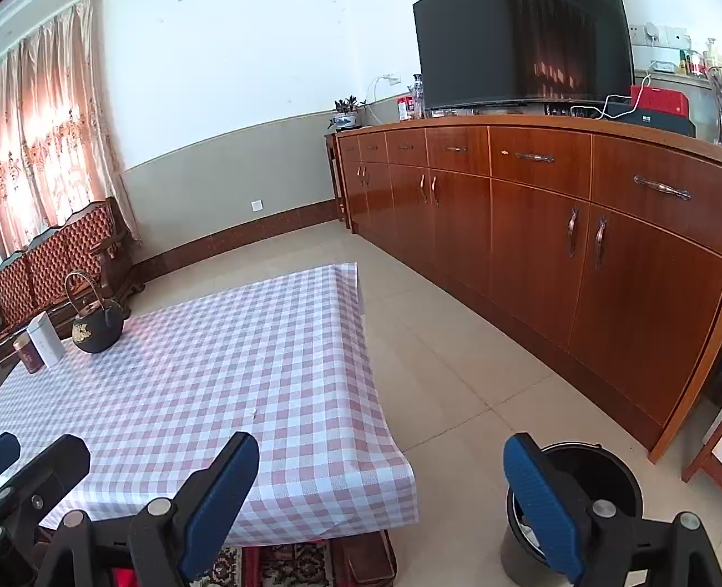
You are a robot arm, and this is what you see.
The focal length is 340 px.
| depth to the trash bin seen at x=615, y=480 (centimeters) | 40.0 |
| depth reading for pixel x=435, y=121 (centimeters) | 115.2 |
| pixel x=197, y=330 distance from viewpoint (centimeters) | 60.1 |
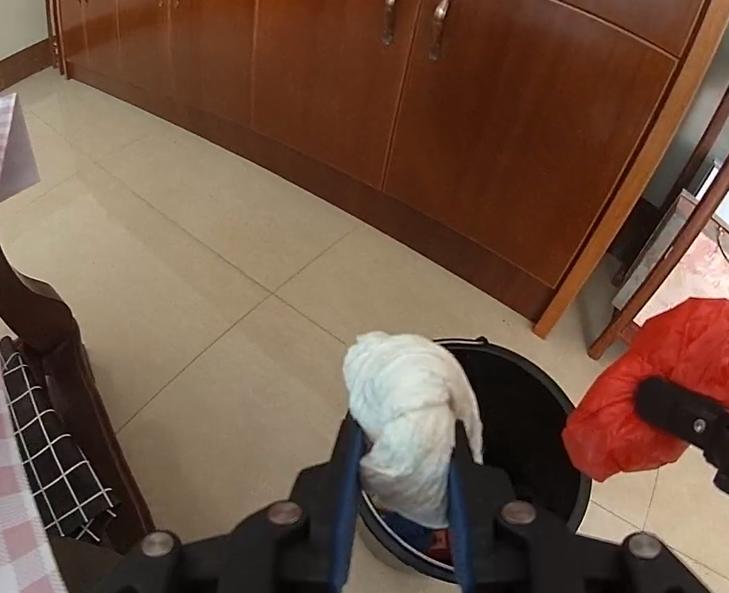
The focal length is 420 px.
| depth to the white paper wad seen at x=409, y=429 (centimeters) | 9.2 |
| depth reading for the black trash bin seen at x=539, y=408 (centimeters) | 41.2 |
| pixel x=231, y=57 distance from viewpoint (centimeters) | 83.6 |
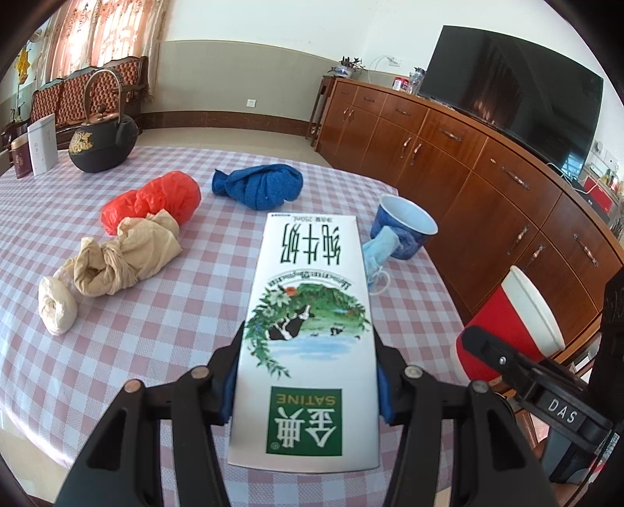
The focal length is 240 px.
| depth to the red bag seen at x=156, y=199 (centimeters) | 17.7 |
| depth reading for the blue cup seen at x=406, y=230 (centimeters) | 25.3 |
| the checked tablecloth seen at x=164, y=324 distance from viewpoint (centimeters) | 15.3 |
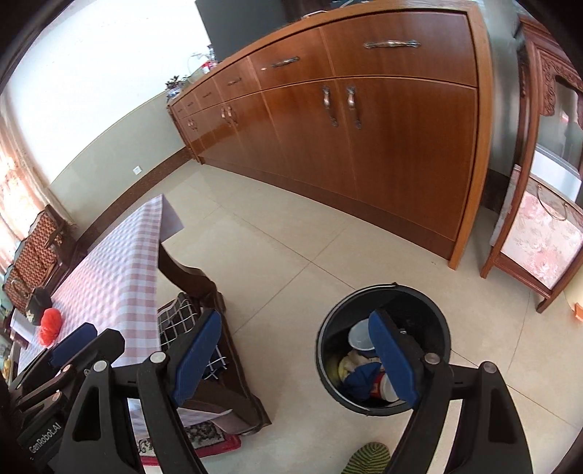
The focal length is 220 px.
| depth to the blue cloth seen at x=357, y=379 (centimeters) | 39.0 |
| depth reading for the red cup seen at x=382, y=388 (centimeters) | 36.4 |
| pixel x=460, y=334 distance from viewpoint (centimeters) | 47.1 |
